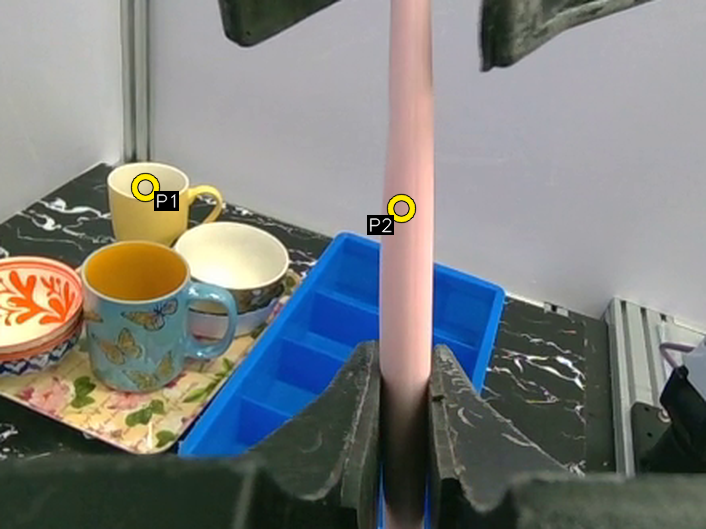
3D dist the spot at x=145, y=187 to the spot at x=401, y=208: 25.9 in
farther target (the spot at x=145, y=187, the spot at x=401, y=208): The spot at x=145, y=187
